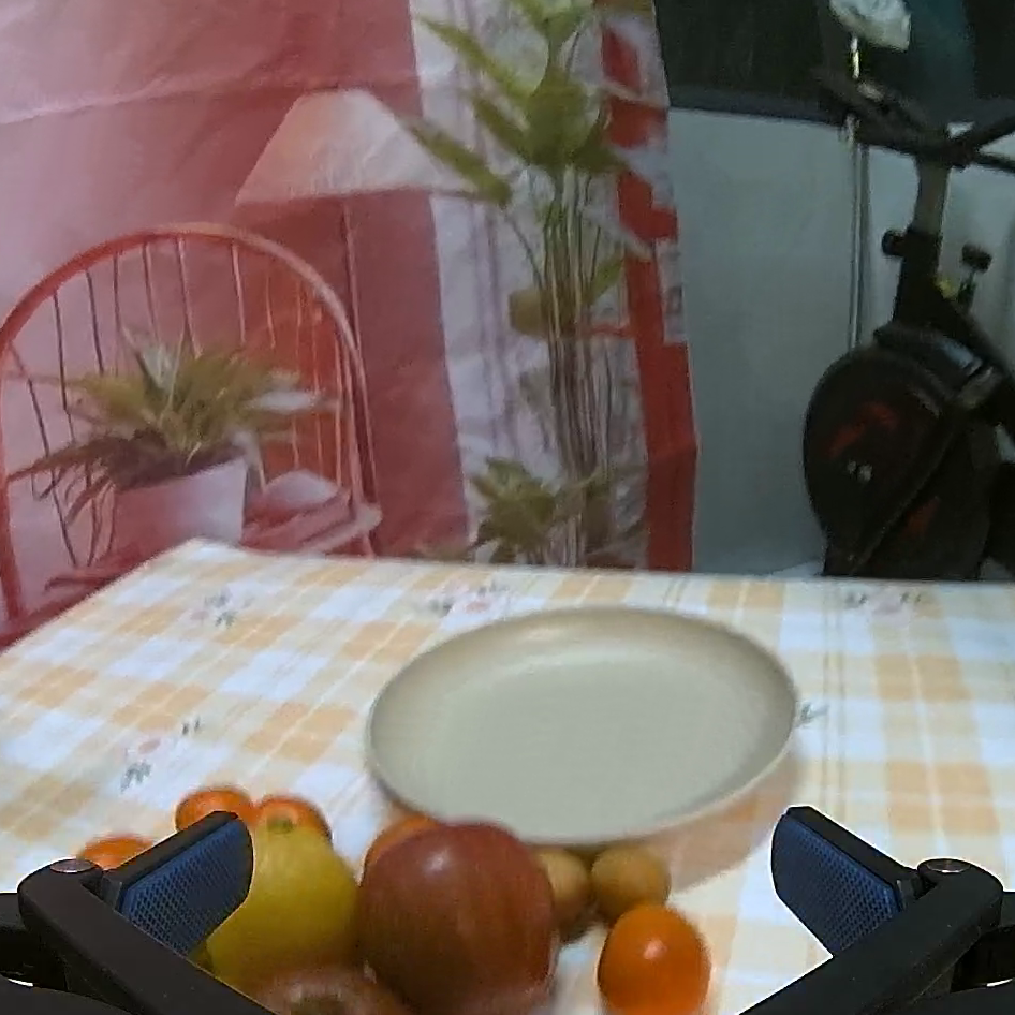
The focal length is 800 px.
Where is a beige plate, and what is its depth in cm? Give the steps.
Location: (575, 727)
Opposite edges: (368, 752), (796, 701)
Size in the image = √((796 − 368)² + (752 − 701)²) = 431 px
Physical size ≈ 19.4 cm
Depth = focal length × physical size / size in the image = 800 × 19.4 / 431 = 36.0 cm
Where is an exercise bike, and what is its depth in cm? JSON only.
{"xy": [938, 470], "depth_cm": 119.6}
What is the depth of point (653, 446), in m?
1.090
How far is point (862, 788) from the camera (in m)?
0.319
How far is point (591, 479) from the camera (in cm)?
105.0
